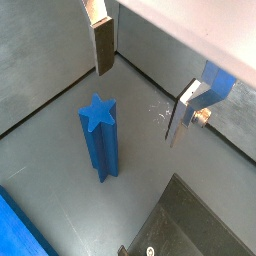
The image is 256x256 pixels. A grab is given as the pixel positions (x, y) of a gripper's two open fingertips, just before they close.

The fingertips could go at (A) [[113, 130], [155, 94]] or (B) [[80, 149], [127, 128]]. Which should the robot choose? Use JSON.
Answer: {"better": "B", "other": "finger_hits_object"}

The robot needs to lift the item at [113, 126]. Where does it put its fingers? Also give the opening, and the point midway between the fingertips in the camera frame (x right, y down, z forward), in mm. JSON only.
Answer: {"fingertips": [[74, 138], [125, 125]], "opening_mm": 66, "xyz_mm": [-31, 3, 199]}

